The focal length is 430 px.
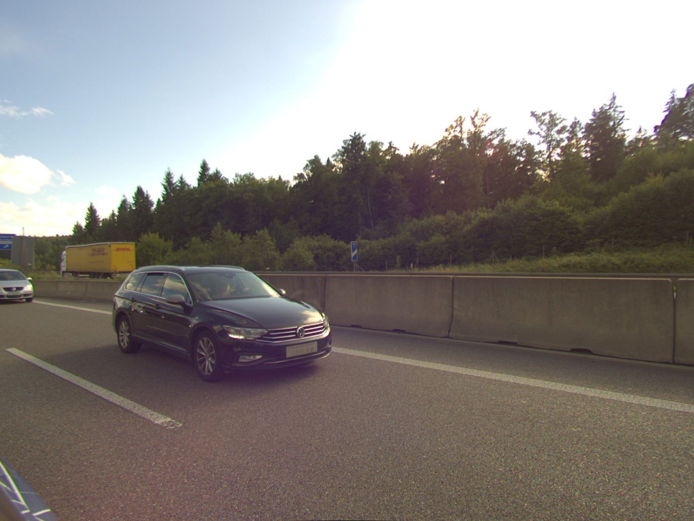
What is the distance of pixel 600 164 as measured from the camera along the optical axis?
175 feet

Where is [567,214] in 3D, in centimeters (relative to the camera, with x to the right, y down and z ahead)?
(1737, -350, 3381)

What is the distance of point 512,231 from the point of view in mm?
37275

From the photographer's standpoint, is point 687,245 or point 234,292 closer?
point 234,292

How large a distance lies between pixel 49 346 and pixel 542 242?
109 feet

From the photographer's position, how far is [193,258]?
57.6m

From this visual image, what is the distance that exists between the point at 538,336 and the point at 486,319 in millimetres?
988

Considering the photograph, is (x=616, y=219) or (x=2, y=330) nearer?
(x=2, y=330)

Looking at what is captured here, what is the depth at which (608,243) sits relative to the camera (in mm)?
29620

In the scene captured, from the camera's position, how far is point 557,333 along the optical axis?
7.11 meters

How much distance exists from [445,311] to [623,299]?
119 inches

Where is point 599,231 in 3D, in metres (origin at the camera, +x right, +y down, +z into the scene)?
(19.07, -2.10, 32.54)

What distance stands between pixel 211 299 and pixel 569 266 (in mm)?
25614

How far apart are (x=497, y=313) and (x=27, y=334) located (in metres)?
10.2

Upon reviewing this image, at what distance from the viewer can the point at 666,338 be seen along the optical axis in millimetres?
6158

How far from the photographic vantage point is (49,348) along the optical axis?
8.14 m

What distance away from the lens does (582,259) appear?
88.9ft

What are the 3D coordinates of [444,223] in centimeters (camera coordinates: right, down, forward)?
(1038, -377, 4574)

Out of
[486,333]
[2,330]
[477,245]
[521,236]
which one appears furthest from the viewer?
[477,245]

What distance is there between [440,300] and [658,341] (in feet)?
11.7

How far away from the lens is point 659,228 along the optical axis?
2938 cm

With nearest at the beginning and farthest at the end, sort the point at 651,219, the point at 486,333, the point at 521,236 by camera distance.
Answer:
the point at 486,333 → the point at 651,219 → the point at 521,236

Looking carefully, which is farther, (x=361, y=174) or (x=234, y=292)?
(x=361, y=174)
